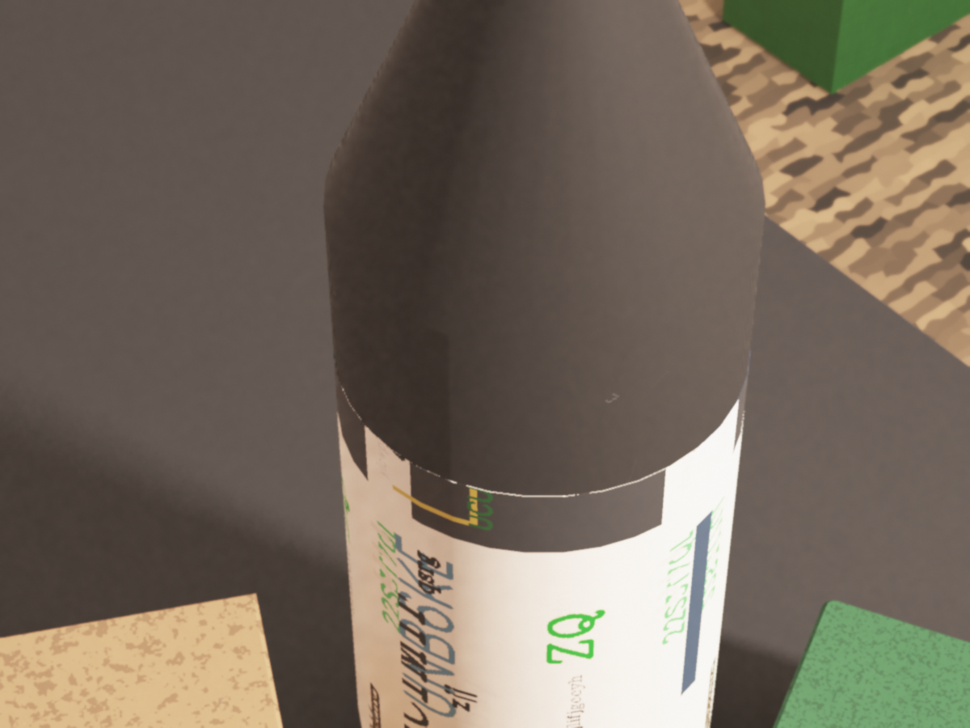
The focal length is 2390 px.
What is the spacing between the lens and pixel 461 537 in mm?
424

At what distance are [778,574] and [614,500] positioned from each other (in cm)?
18.5

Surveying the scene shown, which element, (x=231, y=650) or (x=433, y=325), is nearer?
(x=433, y=325)

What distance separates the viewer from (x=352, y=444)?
43.5 centimetres

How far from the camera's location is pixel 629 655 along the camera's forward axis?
45.0cm

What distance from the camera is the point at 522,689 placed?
1.482ft

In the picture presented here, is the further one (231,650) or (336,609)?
(336,609)

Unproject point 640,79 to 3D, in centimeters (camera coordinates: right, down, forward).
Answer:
(2.4, -4.4, 37.3)

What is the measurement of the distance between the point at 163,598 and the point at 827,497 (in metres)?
0.169

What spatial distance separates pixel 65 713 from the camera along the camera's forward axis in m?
0.442

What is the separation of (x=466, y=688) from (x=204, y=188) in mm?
272

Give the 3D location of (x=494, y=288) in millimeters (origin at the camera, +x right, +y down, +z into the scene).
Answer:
(1, -12, 383)

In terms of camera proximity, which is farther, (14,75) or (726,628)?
(14,75)

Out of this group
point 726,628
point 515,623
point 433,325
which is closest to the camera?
point 433,325

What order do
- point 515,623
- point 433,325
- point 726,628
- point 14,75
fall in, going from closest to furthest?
point 433,325 → point 515,623 → point 726,628 → point 14,75

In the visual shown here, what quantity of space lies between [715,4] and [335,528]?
1.387 metres

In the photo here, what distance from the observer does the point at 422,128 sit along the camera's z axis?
0.381 m

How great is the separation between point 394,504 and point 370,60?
12.79 inches

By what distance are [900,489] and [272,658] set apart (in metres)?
0.166

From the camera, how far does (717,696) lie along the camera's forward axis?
56.6cm

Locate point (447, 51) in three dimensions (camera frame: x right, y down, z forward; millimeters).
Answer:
(-6, -49, 374)

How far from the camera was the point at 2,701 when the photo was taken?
1.456 feet

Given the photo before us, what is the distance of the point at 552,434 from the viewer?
1.314ft
